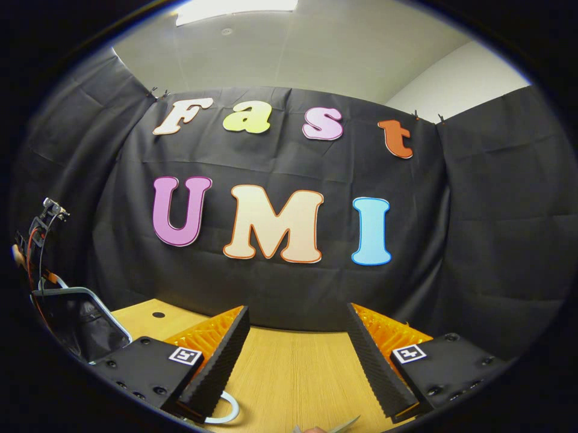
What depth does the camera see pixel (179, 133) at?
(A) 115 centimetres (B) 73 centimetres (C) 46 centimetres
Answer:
(B) 73 centimetres
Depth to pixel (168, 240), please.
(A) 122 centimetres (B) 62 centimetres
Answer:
(B) 62 centimetres
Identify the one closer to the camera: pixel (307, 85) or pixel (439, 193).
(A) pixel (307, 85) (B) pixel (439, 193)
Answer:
(B) pixel (439, 193)
